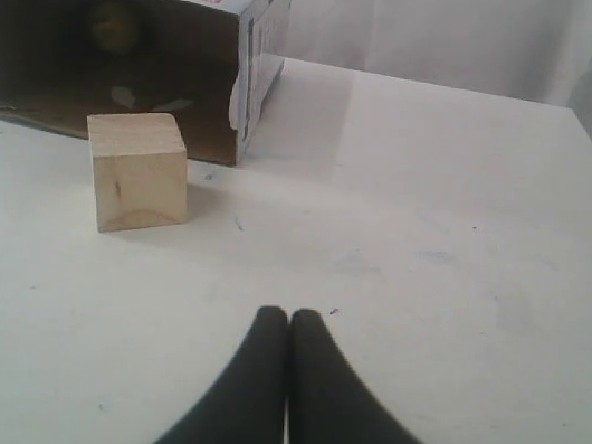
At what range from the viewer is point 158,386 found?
29.2 cm

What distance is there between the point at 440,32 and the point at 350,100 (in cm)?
20.5

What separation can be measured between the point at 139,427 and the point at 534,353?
0.777 ft

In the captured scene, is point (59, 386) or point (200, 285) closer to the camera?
point (59, 386)

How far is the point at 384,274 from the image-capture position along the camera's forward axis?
1.273ft

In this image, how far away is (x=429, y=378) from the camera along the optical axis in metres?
0.321

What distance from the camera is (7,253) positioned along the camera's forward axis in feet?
1.162

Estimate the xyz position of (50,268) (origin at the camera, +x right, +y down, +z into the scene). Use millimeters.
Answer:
(-154, 29, 348)

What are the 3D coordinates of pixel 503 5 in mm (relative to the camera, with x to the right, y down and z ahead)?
(262, -274, 697)

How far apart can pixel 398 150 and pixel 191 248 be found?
9.82 inches

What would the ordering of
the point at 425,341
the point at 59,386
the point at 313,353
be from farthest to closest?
the point at 425,341
the point at 59,386
the point at 313,353

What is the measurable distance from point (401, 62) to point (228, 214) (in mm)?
446

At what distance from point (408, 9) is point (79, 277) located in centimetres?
55.8

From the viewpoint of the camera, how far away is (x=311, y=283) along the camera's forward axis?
1.215 feet

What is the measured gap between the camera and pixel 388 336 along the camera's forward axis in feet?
1.123

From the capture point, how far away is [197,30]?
2.062ft

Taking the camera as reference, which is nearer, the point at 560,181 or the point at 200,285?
the point at 200,285

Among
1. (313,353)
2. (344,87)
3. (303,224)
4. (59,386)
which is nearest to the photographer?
(313,353)

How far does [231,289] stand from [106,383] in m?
0.096

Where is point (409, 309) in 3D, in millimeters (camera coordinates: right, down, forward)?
(74, 57, 364)

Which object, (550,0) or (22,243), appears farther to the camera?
(550,0)

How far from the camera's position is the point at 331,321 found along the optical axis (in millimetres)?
346

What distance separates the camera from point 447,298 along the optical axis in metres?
0.377
